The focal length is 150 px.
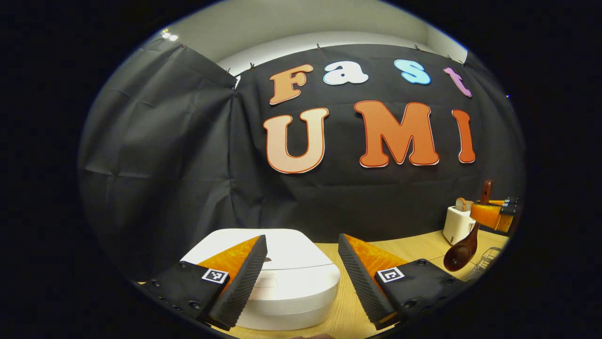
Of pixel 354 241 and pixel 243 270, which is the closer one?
pixel 243 270

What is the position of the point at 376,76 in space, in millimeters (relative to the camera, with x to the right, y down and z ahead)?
(397, -557, 554)

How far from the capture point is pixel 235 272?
2.99 inches

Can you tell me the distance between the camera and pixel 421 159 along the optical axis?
19.22 inches

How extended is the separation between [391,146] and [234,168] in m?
0.833

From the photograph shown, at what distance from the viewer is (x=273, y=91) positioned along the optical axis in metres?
0.807

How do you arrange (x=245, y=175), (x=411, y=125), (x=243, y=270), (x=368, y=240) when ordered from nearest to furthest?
(x=243, y=270)
(x=411, y=125)
(x=368, y=240)
(x=245, y=175)

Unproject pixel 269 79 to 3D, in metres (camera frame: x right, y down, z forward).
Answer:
(-0.209, -0.722, 0.838)

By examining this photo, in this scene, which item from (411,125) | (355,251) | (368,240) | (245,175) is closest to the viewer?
(355,251)

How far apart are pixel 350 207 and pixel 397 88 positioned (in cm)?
70.2

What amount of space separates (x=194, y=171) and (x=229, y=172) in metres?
0.226

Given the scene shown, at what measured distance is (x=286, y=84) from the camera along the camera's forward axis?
770 millimetres

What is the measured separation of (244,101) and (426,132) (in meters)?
1.085

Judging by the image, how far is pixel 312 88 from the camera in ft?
2.284

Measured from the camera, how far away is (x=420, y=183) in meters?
0.496

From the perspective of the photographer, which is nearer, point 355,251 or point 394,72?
point 355,251

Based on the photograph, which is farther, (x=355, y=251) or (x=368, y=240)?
(x=368, y=240)

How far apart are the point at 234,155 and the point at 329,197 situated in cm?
62.3

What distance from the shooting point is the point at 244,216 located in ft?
2.663

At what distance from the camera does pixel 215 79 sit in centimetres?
80.2

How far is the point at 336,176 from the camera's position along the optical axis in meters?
0.642

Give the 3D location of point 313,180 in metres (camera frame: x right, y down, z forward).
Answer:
(0.061, 0.045, 0.683)

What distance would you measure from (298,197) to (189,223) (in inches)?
23.20
